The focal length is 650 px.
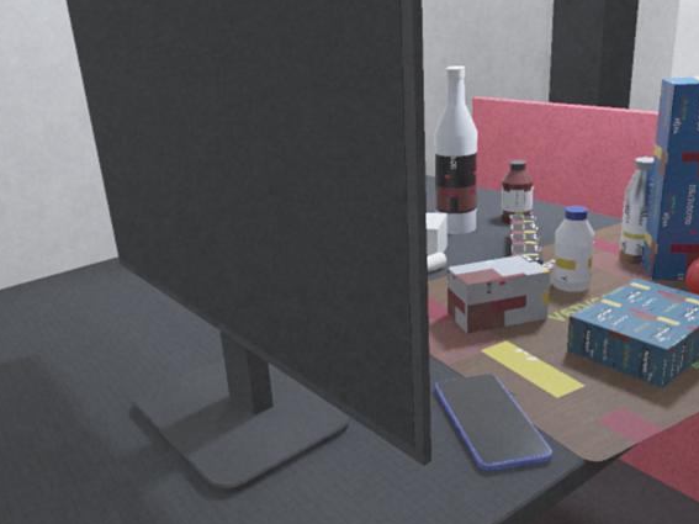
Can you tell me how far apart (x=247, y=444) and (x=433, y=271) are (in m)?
0.508

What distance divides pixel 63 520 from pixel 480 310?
546 millimetres

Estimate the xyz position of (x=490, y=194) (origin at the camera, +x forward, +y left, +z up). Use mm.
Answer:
(1463, -313, 151)

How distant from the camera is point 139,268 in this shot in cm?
83.7

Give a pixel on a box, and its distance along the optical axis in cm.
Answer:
[497,294], 86.6 cm

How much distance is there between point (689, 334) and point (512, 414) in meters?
0.231

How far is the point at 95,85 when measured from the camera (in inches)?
30.44

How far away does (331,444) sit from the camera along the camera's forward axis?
0.675m

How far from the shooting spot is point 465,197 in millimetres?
1212

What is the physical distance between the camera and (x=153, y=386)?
0.796 metres

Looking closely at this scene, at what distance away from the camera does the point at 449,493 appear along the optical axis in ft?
1.970

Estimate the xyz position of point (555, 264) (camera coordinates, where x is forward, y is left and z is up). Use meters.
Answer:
(0.984, -0.307, -0.004)

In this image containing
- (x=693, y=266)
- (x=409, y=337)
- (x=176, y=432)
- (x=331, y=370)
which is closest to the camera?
(x=409, y=337)

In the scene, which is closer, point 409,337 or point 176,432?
point 409,337

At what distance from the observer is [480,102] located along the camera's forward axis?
171.7 centimetres

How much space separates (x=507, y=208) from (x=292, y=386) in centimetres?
66.8

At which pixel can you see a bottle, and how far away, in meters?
(573, 252), 0.953 meters

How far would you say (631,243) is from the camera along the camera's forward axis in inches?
41.23
